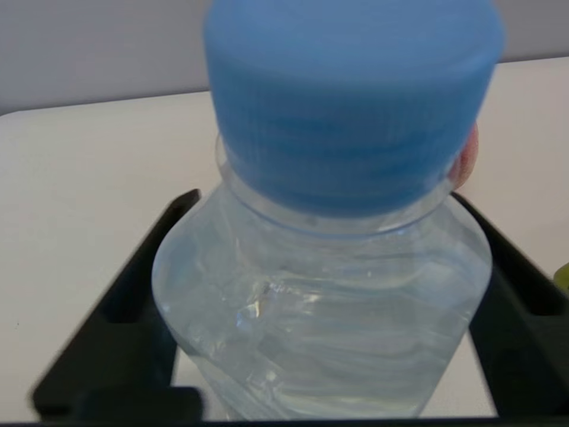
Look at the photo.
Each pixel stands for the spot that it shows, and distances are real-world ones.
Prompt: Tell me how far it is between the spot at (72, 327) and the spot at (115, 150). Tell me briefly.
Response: Around 14.1 cm, point to point.

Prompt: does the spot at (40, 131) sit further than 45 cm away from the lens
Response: No.

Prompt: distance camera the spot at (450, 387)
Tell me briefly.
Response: Roughly 17.7 cm.

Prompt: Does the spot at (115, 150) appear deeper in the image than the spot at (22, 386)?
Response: Yes.

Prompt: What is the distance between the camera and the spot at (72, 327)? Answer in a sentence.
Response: The depth is 19.9 cm.

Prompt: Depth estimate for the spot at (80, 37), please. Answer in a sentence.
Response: It's 29.4 cm away.

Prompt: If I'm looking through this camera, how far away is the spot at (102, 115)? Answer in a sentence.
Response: The depth is 31.9 cm.

